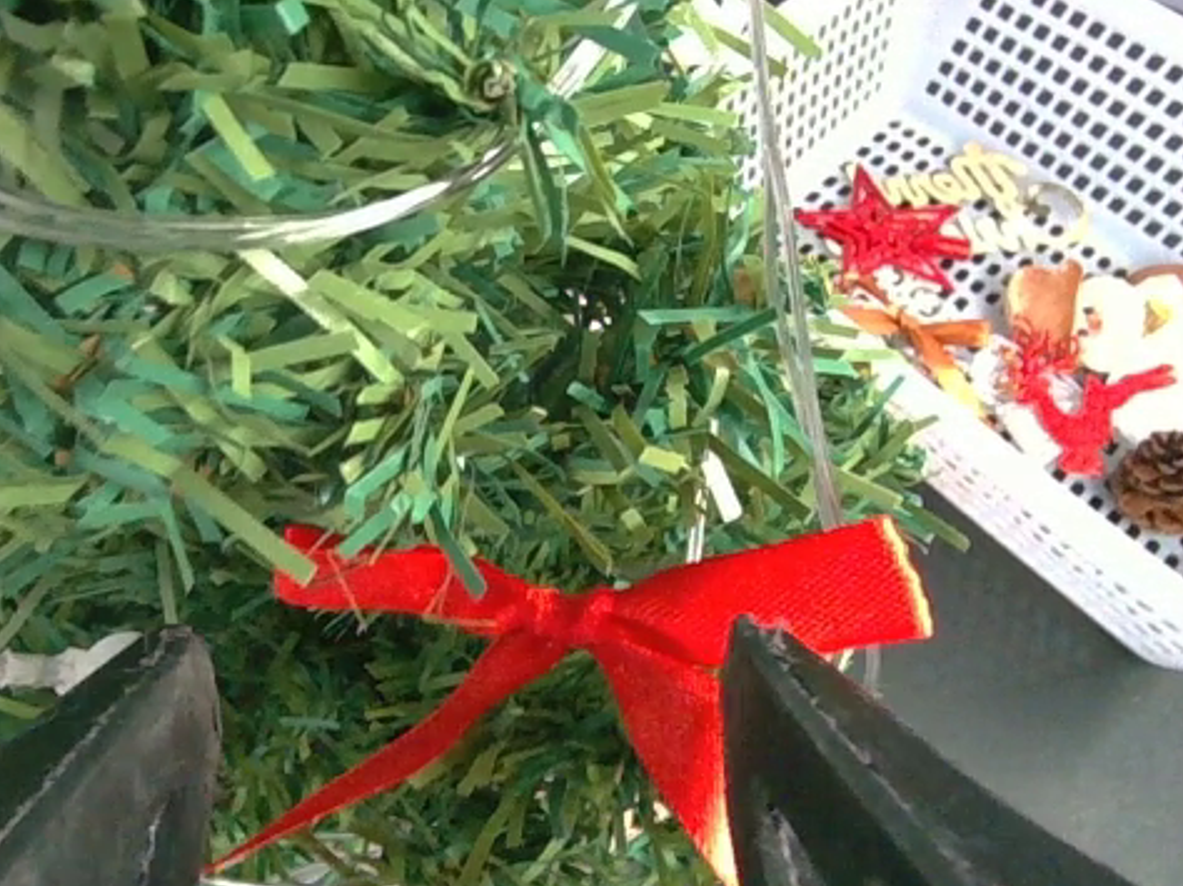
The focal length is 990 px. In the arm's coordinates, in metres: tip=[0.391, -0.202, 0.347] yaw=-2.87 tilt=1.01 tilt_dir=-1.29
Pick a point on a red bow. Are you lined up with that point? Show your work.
Red bow: at (839, 585)
Going straight down, the gripper lands at: (482, 753)
Gap right in the image ≈ 0.034 m
Gap up in the image ≈ 0.008 m
Image right, in the arm's axes = (cos(yaw), sin(yaw)) = (cos(-2.87), sin(-2.87)) = (-0.963, -0.268)
Image up, in the arm's axes = (-sin(yaw), cos(yaw)) = (0.268, -0.963)
Move = gap right * image right + gap up * image up = 0.034 * (-0.963, -0.268) + 0.008 * (0.268, -0.963) = (-0.031, -0.017) m
Target = tip + move = (0.391, -0.202) + (-0.031, -0.017) = (0.360, -0.219) m
Distance to move = sqrt((-0.031)^2 + (-0.017)^2) = 0.035 m
Lined up (within 0.02 m)? 0.035 >= 0.02, so no
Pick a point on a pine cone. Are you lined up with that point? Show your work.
Pine cone: at (1166, 477)
Going straight down, the gripper lands at: (482, 753)
Gap right in the image ≈ 0.292 m
Gap up in the image ≈ 0.154 m
Image right, in the arm's axes = (cos(yaw), sin(yaw)) = (cos(-2.87), sin(-2.87)) = (-0.963, -0.268)
Image up, in the arm's axes = (-sin(yaw), cos(yaw)) = (0.268, -0.963)
Move = gap right * image right + gap up * image up = 0.292 * (-0.963, -0.268) + 0.154 * (0.268, -0.963) = (-0.240, -0.227) m
Target = tip + move = (0.391, -0.202) + (-0.240, -0.227) = (0.151, -0.429) m
Distance to move = sqrt((-0.240)^2 + (-0.227)^2) = 0.330 m
Lined up (within 0.02 m)? 0.330 >= 0.02, so no
